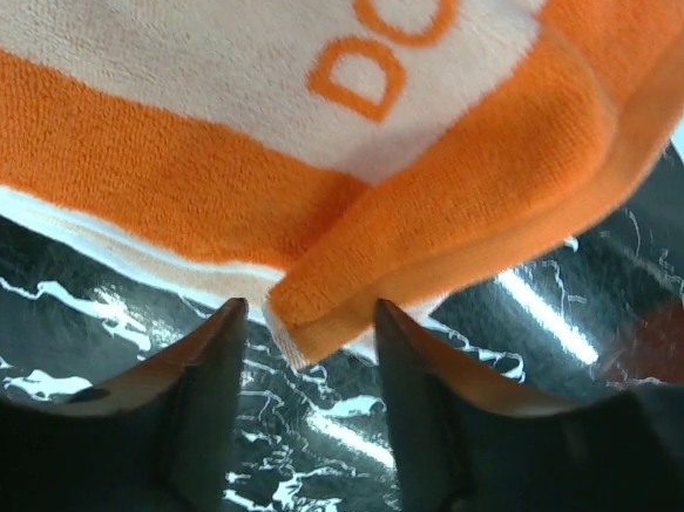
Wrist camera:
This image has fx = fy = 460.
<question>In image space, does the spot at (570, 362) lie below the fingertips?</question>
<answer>yes</answer>
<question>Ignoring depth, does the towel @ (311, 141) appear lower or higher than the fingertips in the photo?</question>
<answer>higher</answer>
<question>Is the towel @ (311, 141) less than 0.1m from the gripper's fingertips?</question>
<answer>yes</answer>
